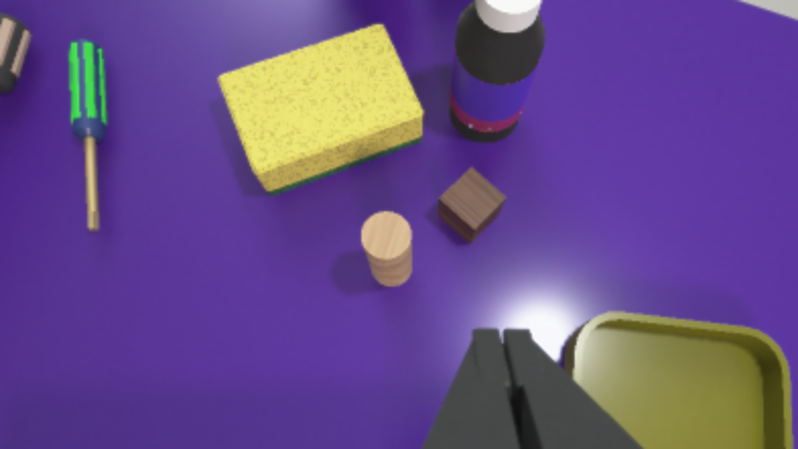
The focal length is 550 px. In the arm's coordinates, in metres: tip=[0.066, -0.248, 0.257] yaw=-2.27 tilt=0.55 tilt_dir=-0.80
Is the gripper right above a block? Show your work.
Block: pixel (470, 206)
Going straight down, the gripper lands at: (449, 394)
Gap right in the picture ≈ 0.010 m
Gap up in the picture ≈ 0.103 m
Picture right, in the arm's axes = (cos(yaw), sin(yaw)) = (cos(-2.27), sin(-2.27)) = (-0.644, -0.765)
Picture up, in the arm's axes = (-sin(yaw), cos(yaw)) = (0.765, -0.644)
Move = gap right · picture right + gap up · picture up = 0.010 · (-0.644, -0.765) + 0.103 · (0.765, -0.644) = (0.072, -0.074) m
Target = tip + move = (0.066, -0.248) + (0.072, -0.074) = (0.138, -0.322) m
Length of the move = √(0.072² + (-0.074)²) = 0.103 m
Lined up (within 0.02 m)? 0.103 ≥ 0.02, so no
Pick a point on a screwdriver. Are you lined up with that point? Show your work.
Screwdriver: pixel (88, 112)
Going straight down, the gripper lands at: (449, 394)
Gap right in the picture ≈ -0.210 m
Gap up in the picture ≈ 0.161 m
Picture right, in the arm's axes = (cos(yaw), sin(yaw)) = (cos(-2.27), sin(-2.27)) = (-0.644, -0.765)
Picture up, in the arm's axes = (-sin(yaw), cos(yaw)) = (0.765, -0.644)
Move = gap right · picture right + gap up · picture up = -0.210 · (-0.644, -0.765) + 0.161 · (0.765, -0.644) = (0.258, 0.057) m
Target = tip + move = (0.066, -0.248) + (0.258, 0.057) = (0.324, -0.191) m
Length of the move = √(0.258² + 0.057²) = 0.264 m
Lined up (within 0.02 m)? 0.264 ≥ 0.02, so no
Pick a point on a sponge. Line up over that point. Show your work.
Sponge: pixel (323, 108)
Going straight down, the gripper lands at: (449, 394)
Gap right in the picture ≈ -0.072 m
Gap up in the picture ≈ 0.157 m
Picture right, in the arm's axes = (cos(yaw), sin(yaw)) = (cos(-2.27), sin(-2.27)) = (-0.644, -0.765)
Picture up, in the arm's axes = (-sin(yaw), cos(yaw)) = (0.765, -0.644)
Move = gap right · picture right + gap up · picture up = -0.072 · (-0.644, -0.765) + 0.157 · (0.765, -0.644) = (0.166, -0.046) m
Target = tip + move = (0.066, -0.248) + (0.166, -0.046) = (0.232, -0.294) m
Length of the move = √(0.166² + (-0.046)²) = 0.172 m
Lined up before moving (within 0.02 m)? 0.172 ≥ 0.02, so no
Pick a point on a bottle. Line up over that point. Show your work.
Bottle: pixel (496, 51)
Going straight down, the gripper lands at: (449, 394)
Gap right in the picture ≈ 0.020 m
Gap up in the picture ≈ 0.160 m
Picture right, in the arm's axes = (cos(yaw), sin(yaw)) = (cos(-2.27), sin(-2.27)) = (-0.644, -0.765)
Picture up, in the arm's axes = (-sin(yaw), cos(yaw)) = (0.765, -0.644)
Move = gap right · picture right + gap up · picture up = 0.020 · (-0.644, -0.765) + 0.160 · (0.765, -0.644) = (0.110, -0.118) m
Target = tip + move = (0.066, -0.248) + (0.110, -0.118) = (0.176, -0.366) m
Length of the move = √(0.110² + (-0.118)²) = 0.161 m
Lined up before moving (within 0.02 m)? 0.161 ≥ 0.02, so no
